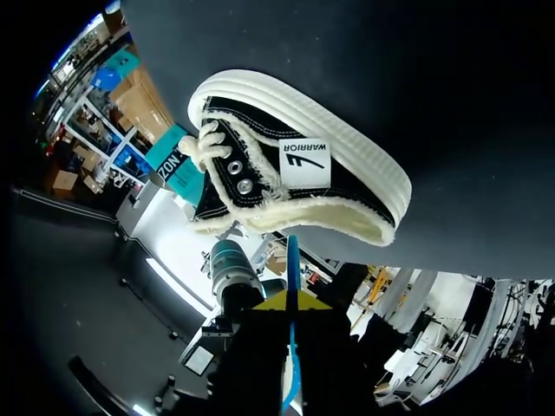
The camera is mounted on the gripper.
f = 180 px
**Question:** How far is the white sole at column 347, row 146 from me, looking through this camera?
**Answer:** 11.9cm.

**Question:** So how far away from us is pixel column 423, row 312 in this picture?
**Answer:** 247.8cm.

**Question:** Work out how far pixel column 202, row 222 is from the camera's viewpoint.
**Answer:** 12.9cm.

